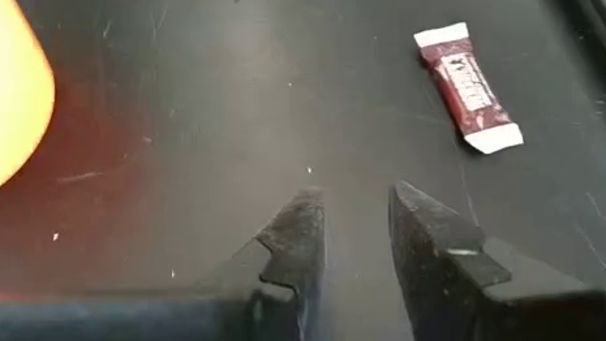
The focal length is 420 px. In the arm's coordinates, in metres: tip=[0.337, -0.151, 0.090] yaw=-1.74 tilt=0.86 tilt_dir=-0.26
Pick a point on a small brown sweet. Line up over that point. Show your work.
Small brown sweet: pixel (467, 87)
Where the gripper would land: (316, 273)
Gap right in the image ≈ 0.082 m
Gap up in the image ≈ 0.096 m
Image right, in the arm's axes = (cos(yaw), sin(yaw)) = (cos(-1.74), sin(-1.74)) = (-0.168, -0.986)
Image up, in the arm's axes = (-sin(yaw), cos(yaw)) = (0.986, -0.168)
Move = gap right · image right + gap up · image up = 0.082 · (-0.168, -0.986) + 0.096 · (0.986, -0.168) = (0.081, -0.097) m
Target = tip + move = (0.337, -0.151) + (0.081, -0.097) = (0.418, -0.248) m
Distance to move = √(0.081² + (-0.097)²) = 0.126 m
Lined up before the move (within 0.02 m)? 0.126 ≥ 0.02, so no
